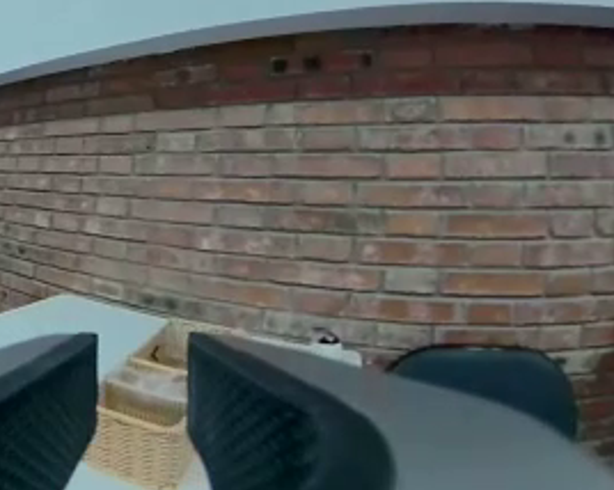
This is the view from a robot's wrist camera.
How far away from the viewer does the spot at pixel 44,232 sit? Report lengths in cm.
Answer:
81.5 cm.
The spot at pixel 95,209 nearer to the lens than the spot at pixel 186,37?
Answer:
No.
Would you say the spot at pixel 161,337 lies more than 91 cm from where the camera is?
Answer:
No.
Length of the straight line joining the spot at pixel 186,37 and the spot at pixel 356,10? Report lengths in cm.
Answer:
35.6 cm.
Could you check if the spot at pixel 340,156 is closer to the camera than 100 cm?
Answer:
Yes.
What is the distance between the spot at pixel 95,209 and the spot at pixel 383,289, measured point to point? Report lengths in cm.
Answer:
72.7 cm.
